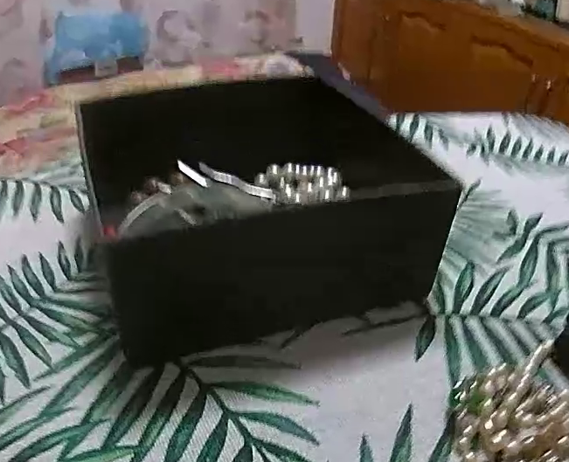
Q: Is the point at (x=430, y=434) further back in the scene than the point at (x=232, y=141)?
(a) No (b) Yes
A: a
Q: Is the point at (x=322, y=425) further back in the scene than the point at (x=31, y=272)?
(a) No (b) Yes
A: a
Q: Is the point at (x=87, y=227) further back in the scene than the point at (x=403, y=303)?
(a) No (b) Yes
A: b
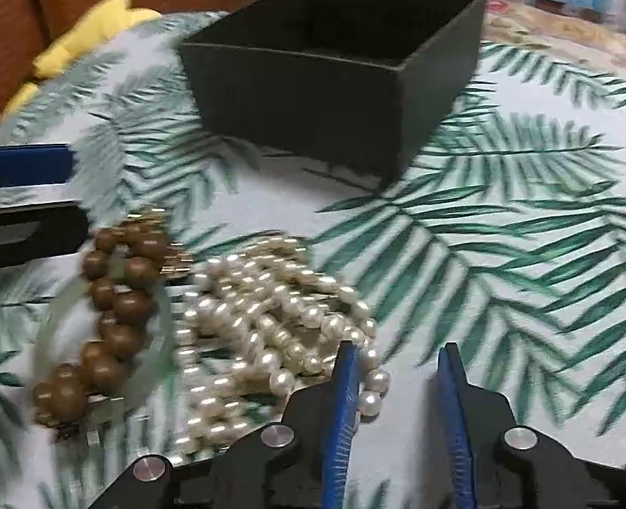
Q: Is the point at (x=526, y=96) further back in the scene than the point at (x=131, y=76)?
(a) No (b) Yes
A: a
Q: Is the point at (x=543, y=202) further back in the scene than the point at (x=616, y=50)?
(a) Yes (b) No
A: b
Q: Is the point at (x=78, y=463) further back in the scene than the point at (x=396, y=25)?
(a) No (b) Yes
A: a
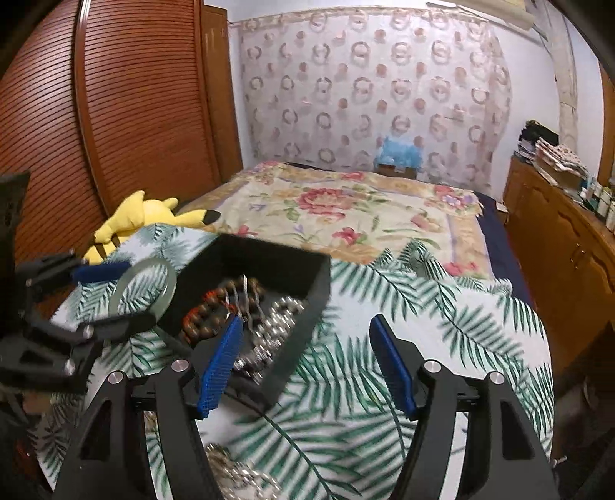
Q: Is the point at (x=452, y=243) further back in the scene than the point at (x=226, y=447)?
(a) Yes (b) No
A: a
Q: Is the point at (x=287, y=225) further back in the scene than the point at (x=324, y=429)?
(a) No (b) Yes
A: b
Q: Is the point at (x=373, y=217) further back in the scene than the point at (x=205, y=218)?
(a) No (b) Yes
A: b
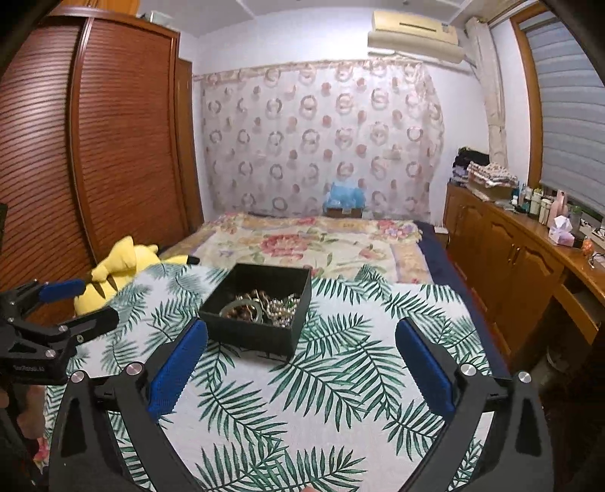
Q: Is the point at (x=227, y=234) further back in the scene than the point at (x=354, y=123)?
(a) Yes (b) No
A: b
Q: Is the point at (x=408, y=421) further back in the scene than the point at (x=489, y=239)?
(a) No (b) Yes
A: a
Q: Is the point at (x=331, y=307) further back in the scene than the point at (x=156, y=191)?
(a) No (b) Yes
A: a
